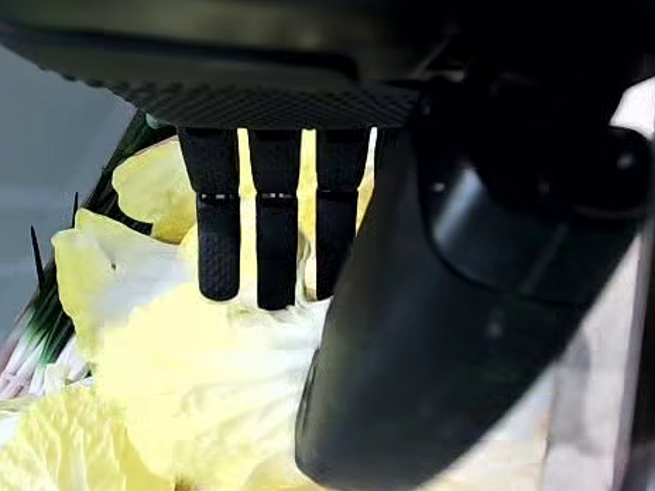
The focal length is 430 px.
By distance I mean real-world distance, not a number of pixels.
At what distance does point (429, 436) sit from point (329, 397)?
0.063ft

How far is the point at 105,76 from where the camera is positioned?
0.199 ft

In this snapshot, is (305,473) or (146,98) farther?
(305,473)

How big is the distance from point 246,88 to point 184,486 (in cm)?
15.6

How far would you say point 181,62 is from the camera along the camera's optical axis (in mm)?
58

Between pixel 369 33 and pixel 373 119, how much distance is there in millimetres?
27

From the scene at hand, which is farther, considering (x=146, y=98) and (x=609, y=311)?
(x=609, y=311)

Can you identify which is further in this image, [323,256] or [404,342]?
[323,256]

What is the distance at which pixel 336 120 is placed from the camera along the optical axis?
0.081 metres

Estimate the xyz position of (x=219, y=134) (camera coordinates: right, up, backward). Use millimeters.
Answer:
(-31, 31, -121)

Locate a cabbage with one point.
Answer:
[188, 380]

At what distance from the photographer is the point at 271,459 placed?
5.78 inches

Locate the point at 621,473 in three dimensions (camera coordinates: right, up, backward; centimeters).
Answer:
(7.2, -5.6, -10.9)

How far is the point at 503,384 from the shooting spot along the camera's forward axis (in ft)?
0.215

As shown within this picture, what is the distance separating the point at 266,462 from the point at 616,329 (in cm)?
11.6

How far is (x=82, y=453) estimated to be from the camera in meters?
0.185

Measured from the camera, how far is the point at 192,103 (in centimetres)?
7.4

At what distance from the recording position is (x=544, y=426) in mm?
132
